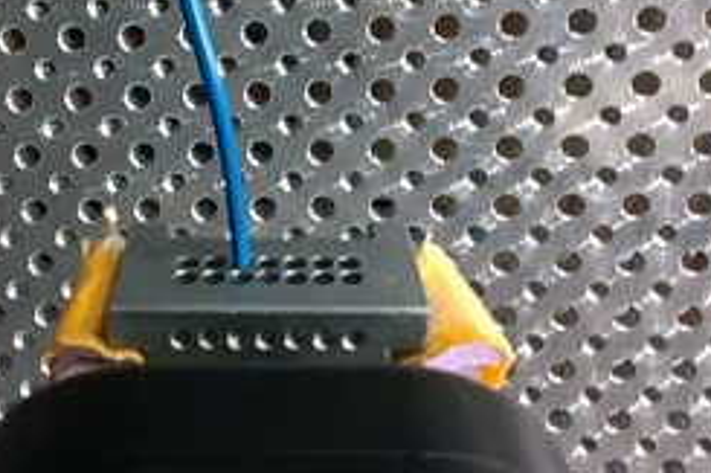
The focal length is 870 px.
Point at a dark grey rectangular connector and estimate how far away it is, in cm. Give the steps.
Location: (326, 303)
Opposite edges: (114, 294), (425, 294)
Apparent span = 425 - 114 = 311 px
Real span ~ 4.0 cm
Depth = focal length * real span / apparent span = 870 * 4.0 / 311 = 11.2 cm
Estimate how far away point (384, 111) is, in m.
0.282
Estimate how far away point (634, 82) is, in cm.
27.6
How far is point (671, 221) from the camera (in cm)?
28.4
